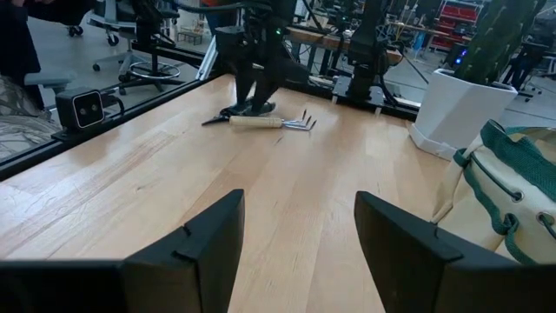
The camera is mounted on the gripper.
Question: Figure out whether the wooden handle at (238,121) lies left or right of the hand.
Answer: Left

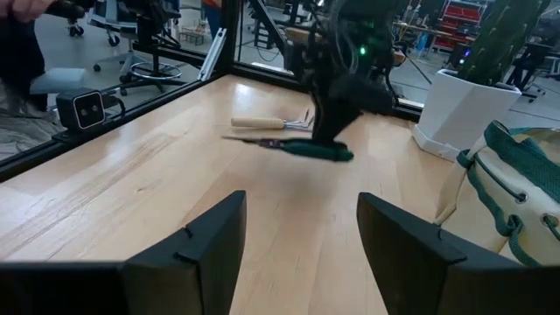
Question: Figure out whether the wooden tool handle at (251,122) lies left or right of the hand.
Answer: Left

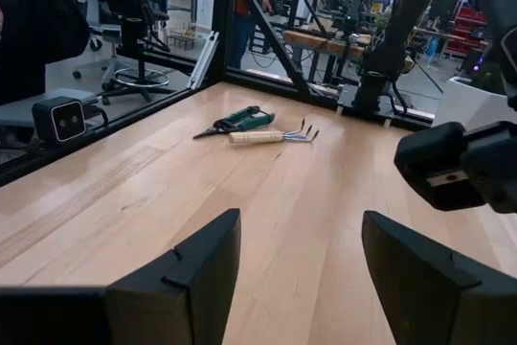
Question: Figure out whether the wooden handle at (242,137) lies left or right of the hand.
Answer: Left

